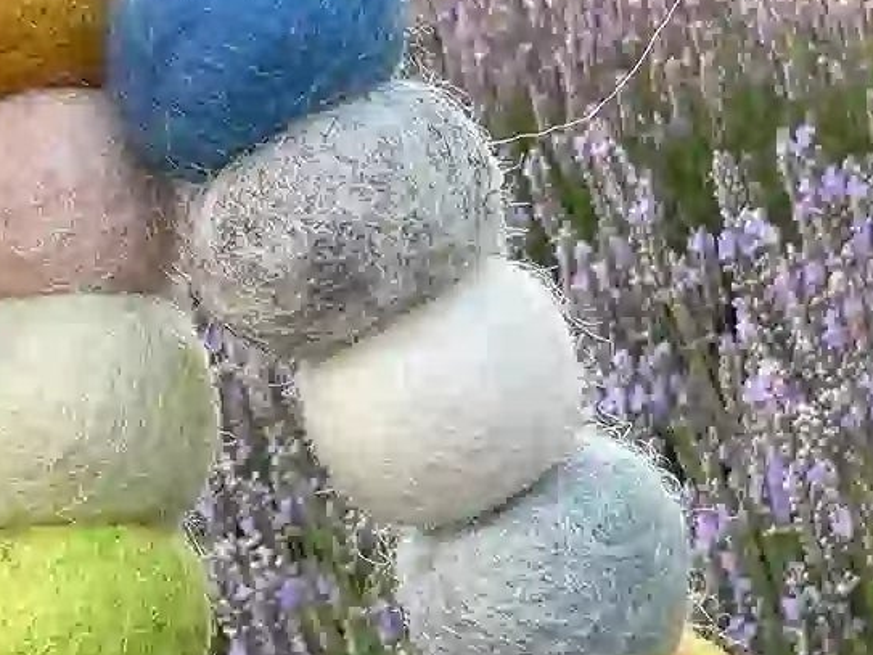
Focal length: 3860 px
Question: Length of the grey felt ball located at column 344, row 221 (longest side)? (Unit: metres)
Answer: 0.024

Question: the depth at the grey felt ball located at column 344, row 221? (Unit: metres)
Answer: 0.273

